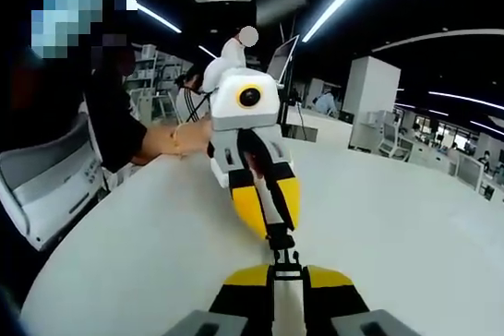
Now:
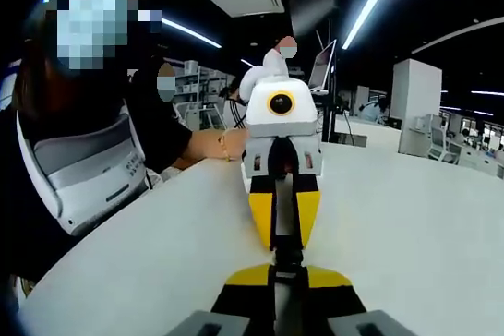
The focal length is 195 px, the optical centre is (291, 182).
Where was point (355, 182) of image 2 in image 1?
[310, 178]
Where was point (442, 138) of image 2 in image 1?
[394, 134]
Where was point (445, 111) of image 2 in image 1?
[399, 108]
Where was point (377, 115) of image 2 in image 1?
[329, 108]
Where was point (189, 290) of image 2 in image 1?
[175, 291]
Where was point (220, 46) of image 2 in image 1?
[179, 31]
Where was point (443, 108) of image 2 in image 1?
[398, 105]
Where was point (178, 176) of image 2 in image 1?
[138, 173]
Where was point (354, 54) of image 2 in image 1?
[312, 48]
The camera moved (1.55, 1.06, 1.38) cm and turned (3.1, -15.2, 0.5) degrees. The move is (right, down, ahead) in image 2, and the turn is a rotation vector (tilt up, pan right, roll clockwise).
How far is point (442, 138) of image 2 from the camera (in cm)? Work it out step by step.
Match in image 1: (394, 134)
Lens distortion: too large to triangulate
Depth ≈ 238.0 cm
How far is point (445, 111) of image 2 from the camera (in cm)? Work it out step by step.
Match in image 1: (399, 108)
Lens distortion: too large to triangulate
Depth ≈ 402.1 cm
